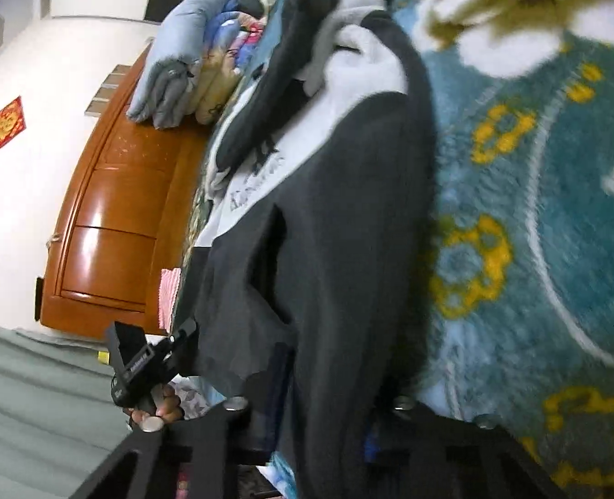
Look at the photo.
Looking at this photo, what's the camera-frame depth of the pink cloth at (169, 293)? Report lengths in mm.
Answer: 926 millimeters
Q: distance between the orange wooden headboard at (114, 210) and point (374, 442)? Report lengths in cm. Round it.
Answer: 120 centimeters
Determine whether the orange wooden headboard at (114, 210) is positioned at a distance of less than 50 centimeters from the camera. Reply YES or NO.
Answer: NO
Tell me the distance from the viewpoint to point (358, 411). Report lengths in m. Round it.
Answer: 0.08 meters
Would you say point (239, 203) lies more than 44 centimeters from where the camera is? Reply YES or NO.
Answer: NO
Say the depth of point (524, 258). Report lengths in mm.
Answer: 63 millimeters
